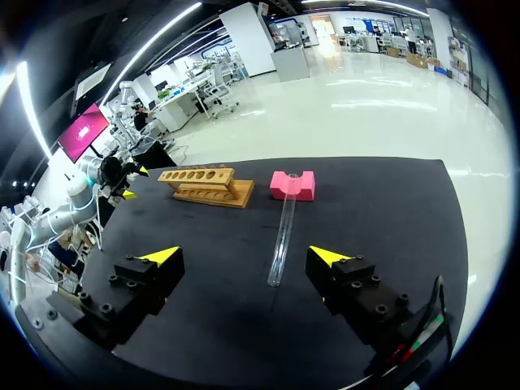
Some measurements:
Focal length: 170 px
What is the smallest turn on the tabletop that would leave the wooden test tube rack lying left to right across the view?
15 degrees.
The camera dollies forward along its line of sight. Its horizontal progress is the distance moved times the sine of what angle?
42 degrees.
